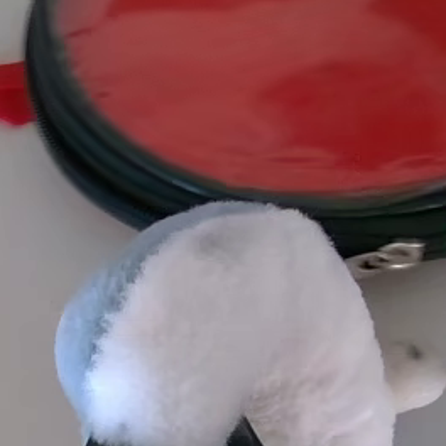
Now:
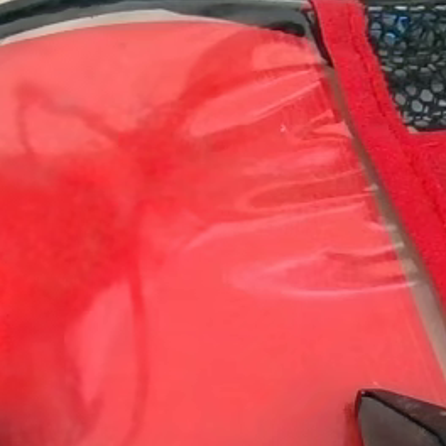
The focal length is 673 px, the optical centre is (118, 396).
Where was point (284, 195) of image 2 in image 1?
out of view
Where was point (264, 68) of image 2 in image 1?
out of view
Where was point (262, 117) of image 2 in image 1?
out of view
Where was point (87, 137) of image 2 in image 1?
out of view
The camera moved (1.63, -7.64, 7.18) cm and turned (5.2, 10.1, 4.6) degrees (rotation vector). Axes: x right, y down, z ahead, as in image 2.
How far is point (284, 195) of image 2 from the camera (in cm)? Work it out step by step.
Same point in image 1: out of view, so can't triangulate
Depth by eye ≈ 16.8 cm
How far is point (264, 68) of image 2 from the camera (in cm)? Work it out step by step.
Same point in image 1: out of view, so can't triangulate
Depth by eye ≈ 18.4 cm
